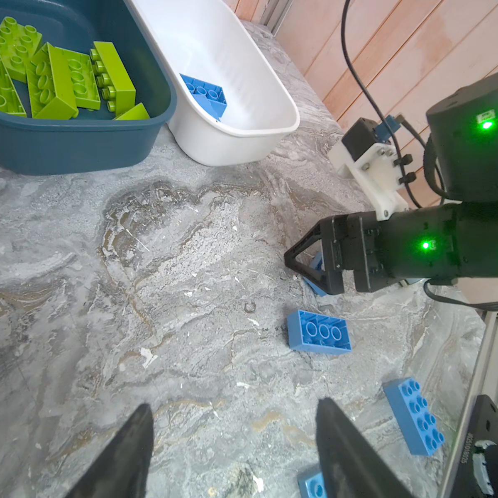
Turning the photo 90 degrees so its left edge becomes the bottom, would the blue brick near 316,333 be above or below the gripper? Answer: above
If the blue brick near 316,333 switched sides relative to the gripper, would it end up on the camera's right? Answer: no
